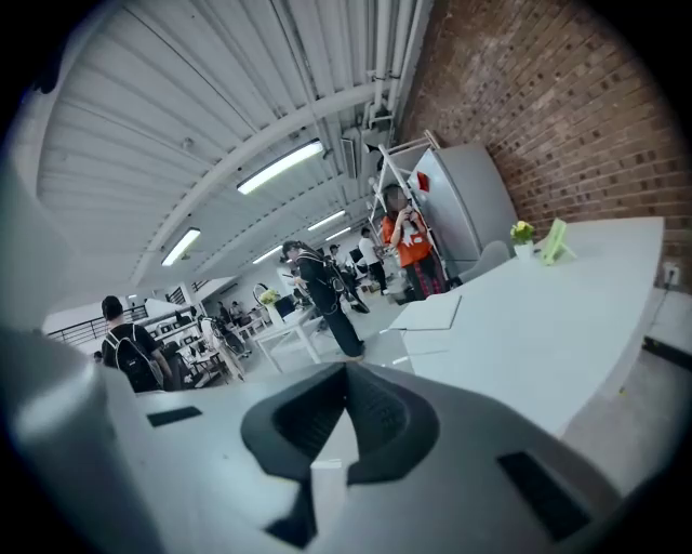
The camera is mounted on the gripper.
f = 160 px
Operator: Is the surface at <210, 202> located more distant from the camera compared to the pale sheet near <428, 313>? (yes/no)
Robot: Yes.
Operator: The surface at <276, 187> is how far from the camera? I need it in centimeters.
Robot: That's 274 centimeters.
Operator: How far is the surface at <307, 140> from me, looking through this camera? I need it in centimeters.
Robot: Around 195 centimeters.
Operator: Tell me the distance from the viewpoint to the surface at <203, 219>. I need it in centimeters.
Robot: 230 centimeters, roughly.
